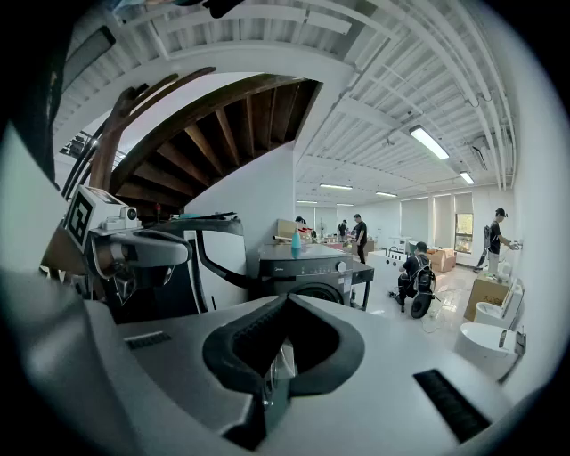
Please tell me whether point (232, 171) or point (256, 118) is farther from the camera. Tell me briefly. Answer: That's point (232, 171).
Find the distance between point (232, 171) and point (256, 118). Use feet. Tell me briefly. Answer: Somewhere around 3.0ft.
Is point (386, 149) out past 13ft from the camera? Write 1 for yes and 0 for no. Answer: 0
